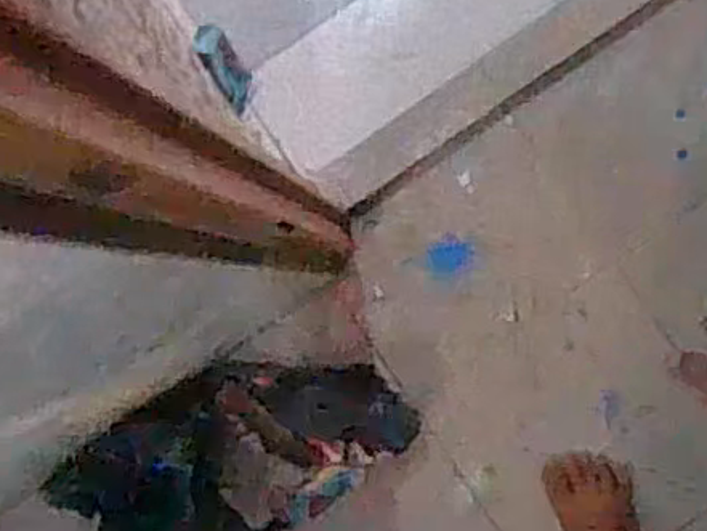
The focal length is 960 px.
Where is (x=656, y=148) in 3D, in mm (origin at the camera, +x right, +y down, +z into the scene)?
(367, -141, 1137)

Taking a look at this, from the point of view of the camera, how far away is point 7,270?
3.349 feet

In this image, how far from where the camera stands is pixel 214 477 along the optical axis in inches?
46.46

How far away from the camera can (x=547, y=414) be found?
114.2cm

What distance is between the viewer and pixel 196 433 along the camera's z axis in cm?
117.6

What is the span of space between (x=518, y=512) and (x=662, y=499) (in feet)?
0.544

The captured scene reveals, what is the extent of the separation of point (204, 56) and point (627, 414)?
681 mm

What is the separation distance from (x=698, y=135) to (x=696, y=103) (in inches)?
1.53

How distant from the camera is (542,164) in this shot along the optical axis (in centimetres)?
115.9

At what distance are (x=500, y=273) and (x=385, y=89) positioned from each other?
282 mm

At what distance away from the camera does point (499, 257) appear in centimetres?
116.6

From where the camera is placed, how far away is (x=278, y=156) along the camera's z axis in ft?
3.990

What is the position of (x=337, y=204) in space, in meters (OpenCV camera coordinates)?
(-0.017, -0.075, 1.169)

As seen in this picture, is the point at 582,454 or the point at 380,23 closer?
the point at 582,454

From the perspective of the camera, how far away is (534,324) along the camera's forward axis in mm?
1155

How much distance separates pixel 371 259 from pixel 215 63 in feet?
1.065

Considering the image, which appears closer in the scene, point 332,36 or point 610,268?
point 610,268

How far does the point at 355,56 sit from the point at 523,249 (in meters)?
0.339

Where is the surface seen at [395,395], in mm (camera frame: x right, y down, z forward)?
(53, 155, 1169)

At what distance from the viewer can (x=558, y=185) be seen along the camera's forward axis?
1.156m
